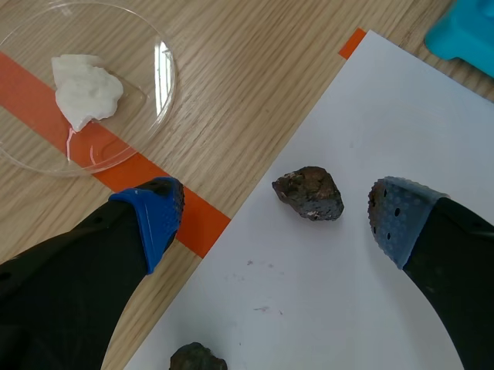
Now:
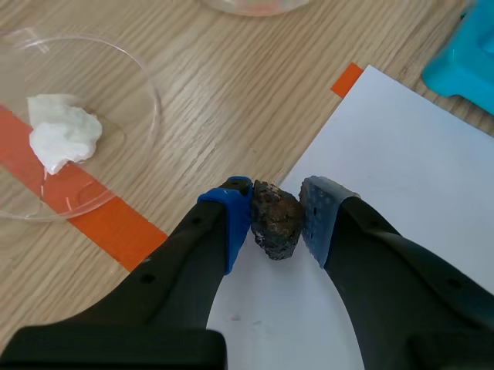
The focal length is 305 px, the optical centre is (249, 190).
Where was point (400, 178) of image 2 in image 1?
[403, 135]
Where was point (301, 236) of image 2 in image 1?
moved
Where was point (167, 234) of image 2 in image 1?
[187, 187]
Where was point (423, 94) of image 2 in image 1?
[424, 59]
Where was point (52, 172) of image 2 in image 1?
[76, 129]
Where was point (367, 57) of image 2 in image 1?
[373, 23]
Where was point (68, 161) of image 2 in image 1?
[92, 119]
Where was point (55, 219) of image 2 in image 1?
[81, 173]
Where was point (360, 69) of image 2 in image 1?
[364, 34]
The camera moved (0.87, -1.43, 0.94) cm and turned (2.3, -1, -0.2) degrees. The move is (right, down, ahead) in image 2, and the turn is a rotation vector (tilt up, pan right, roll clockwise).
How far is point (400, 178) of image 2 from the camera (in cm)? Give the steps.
Match in image 1: (403, 135)
Lens distortion: small
With the camera's turn undone = (403, 135) rotated by (-2.3, 1, 0.2) degrees = (409, 148)
Disparity in y = 148 - 178 = -30 px
Pixels from centre = 148 - 190 = -42 px
Depth = (focal length * move down - pixels from centre * move ahead) / disparity = (305 * (-1.43) - (-42) * 0.94) / (-30) = (-436.15 - (-39.48)) / (-30) = -396.67 / (-30) = 13.2 cm
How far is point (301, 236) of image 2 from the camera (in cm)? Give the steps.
Match in image 1: it moved, so can't triangulate
Estimated depth ~ 12.3 cm
